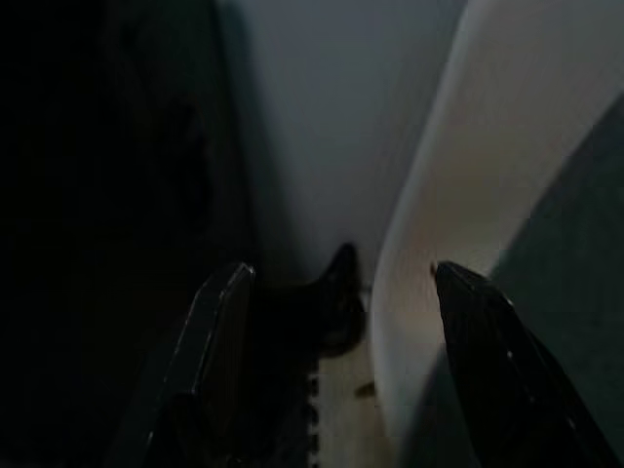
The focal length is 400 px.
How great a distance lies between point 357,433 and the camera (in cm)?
83.0

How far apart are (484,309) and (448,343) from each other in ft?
0.074

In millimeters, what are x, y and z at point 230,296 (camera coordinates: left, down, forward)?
(19, 14, 89)

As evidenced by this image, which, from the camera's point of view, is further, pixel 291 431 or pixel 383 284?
pixel 291 431

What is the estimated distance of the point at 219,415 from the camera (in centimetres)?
8.0

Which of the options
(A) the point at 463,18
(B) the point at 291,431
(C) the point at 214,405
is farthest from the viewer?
(B) the point at 291,431

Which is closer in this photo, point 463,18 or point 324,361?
point 463,18

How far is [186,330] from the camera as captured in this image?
0.078 m

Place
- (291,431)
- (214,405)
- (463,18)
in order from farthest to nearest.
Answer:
(291,431)
(463,18)
(214,405)

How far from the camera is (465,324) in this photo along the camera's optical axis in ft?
0.304

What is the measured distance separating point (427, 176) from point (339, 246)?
436mm

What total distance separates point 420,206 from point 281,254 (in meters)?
0.486

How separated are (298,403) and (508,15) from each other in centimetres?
79.6

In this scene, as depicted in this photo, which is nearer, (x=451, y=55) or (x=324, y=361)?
(x=451, y=55)

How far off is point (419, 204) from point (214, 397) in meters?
0.420

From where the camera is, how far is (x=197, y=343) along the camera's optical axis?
0.248ft

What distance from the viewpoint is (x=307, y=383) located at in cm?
91.1

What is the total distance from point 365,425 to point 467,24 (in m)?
0.767

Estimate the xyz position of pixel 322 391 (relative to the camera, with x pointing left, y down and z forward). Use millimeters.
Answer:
(-15, 357, 894)

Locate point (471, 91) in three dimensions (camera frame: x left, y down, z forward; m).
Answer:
(-0.158, -0.145, 0.402)

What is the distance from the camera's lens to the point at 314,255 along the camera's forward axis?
2.931ft

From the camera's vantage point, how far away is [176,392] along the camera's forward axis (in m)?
0.067

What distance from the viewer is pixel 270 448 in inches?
31.67
